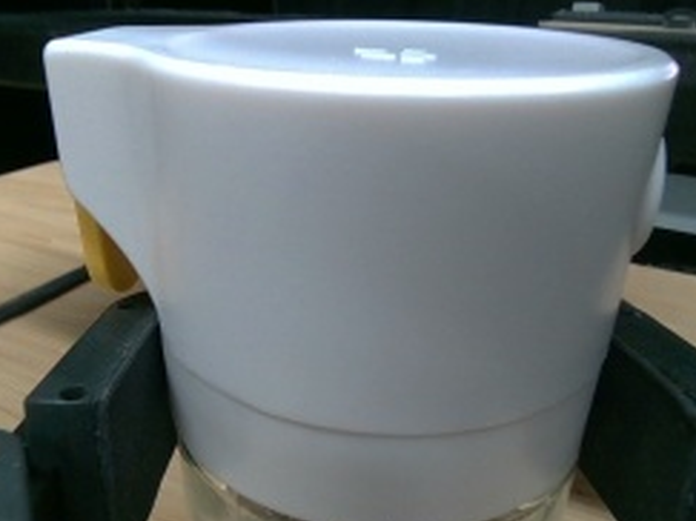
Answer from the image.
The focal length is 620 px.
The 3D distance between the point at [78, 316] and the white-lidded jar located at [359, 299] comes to 310 mm.
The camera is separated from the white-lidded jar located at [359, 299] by 68 mm.
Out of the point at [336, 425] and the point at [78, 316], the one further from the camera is the point at [78, 316].
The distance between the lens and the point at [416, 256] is 66 mm.
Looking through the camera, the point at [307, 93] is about 61 mm away.
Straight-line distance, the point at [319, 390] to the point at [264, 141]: 29 mm.
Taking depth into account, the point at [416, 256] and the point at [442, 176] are 9 mm apart.
